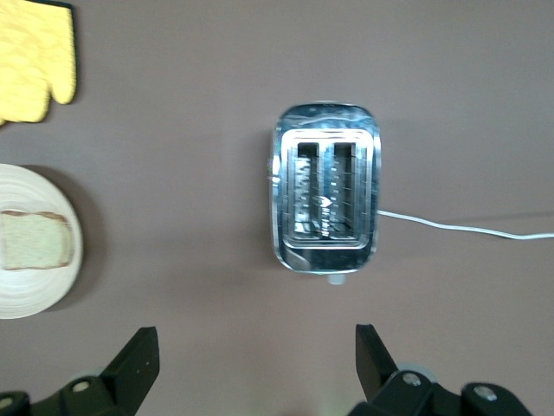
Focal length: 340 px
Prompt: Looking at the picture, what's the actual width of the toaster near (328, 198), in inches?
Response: 6.1 in

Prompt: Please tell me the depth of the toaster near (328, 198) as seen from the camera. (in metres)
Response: 0.483 m

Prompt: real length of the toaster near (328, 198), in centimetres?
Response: 24.8 cm

